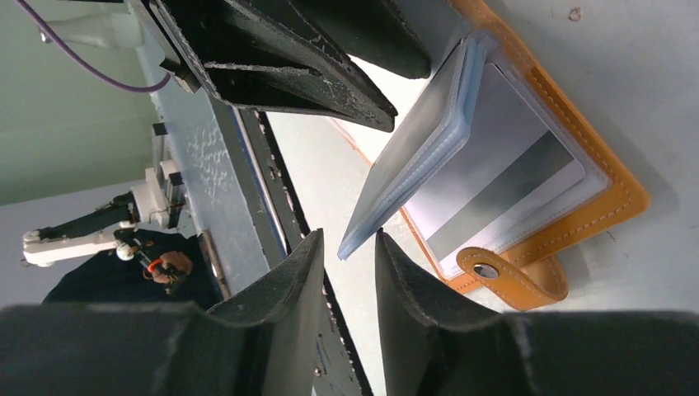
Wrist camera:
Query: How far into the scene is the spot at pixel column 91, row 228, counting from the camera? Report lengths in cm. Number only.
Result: 97
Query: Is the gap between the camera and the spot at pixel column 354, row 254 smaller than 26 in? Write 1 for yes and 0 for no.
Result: 1
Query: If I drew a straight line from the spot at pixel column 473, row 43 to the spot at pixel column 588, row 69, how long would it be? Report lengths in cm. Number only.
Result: 4
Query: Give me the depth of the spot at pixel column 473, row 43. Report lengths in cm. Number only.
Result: 13
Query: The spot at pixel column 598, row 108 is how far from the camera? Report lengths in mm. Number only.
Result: 115
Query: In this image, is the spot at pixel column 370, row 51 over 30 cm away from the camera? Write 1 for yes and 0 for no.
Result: 0
